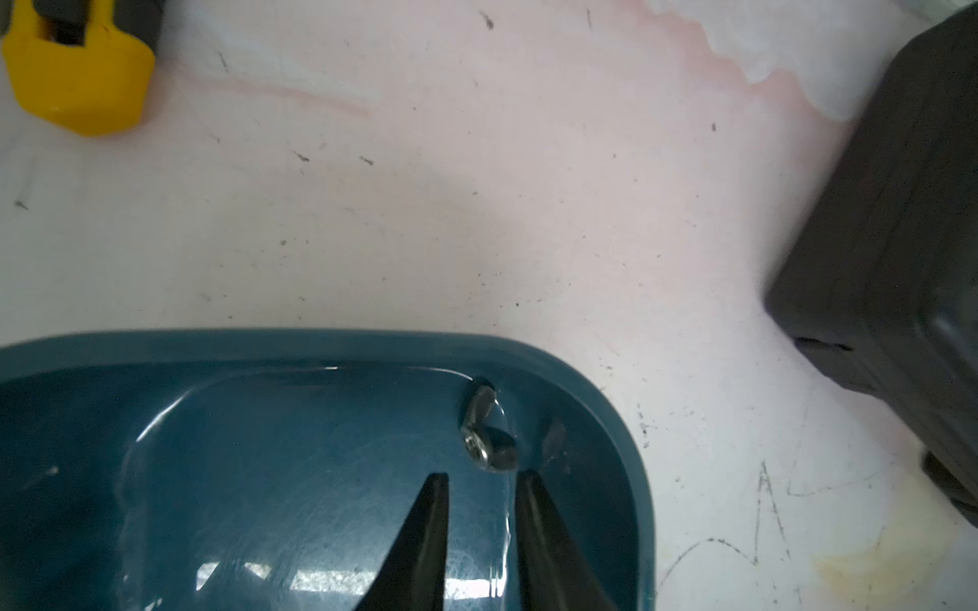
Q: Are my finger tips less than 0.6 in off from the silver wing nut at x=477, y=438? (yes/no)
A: No
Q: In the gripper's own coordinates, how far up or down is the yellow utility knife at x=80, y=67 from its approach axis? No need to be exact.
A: 4 in up
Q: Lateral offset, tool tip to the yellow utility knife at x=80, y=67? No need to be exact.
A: 5 in left
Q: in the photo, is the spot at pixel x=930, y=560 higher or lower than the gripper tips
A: Lower
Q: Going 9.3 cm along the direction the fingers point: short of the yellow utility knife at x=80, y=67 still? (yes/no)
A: No
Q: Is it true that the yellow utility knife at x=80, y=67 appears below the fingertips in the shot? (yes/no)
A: No
